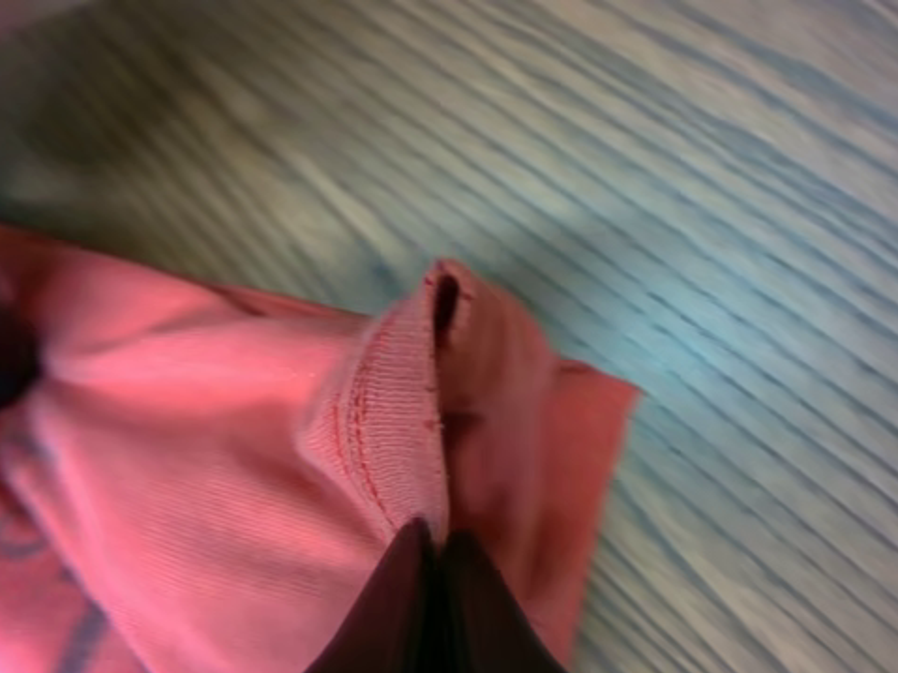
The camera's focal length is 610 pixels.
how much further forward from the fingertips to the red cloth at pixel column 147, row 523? Looking down the gripper's axis, the fingertips are behind the red cloth at pixel column 147, row 523 by 1.2 inches.
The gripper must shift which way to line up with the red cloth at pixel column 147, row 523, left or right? In this image, the red cloth at pixel column 147, row 523 sits on the gripper's left.
